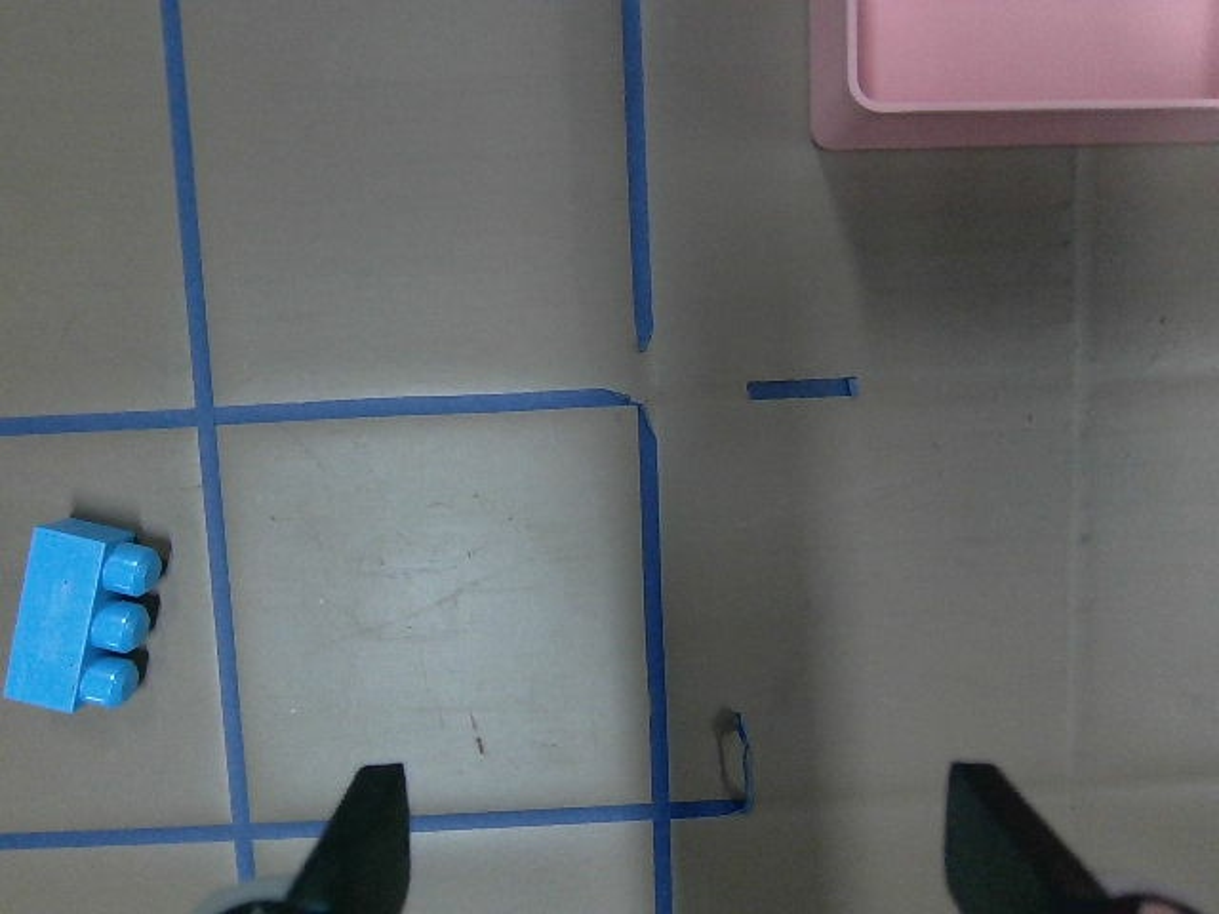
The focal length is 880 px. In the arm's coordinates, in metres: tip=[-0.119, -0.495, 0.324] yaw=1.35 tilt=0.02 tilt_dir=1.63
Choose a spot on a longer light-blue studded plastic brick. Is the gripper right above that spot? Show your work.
Longer light-blue studded plastic brick: pixel (79, 627)
Spot straight below the gripper: (627, 503)
Offset right in the picture ≈ -0.290 m
Offset up in the picture ≈ -0.059 m
Picture right, in the arm's axes = (cos(yaw), sin(yaw)) = (cos(1.35), sin(1.35)) = (0.219, 0.976)
Picture up, in the arm's axes = (-sin(yaw), cos(yaw)) = (-0.976, 0.219)
Move = offset right × picture right + offset up × picture up = -0.290 × (0.219, 0.976) + (-0.059) × (-0.976, 0.219) = (-0.006, -0.296) m
New position = tip + move = (-0.119, -0.495) + (-0.006, -0.296) = (-0.125, -0.791) m
Distance to move = √((-0.006)² + (-0.296)²) = 0.296 m
Lined up (within 0.02 m)? 0.296 ≥ 0.02, so no
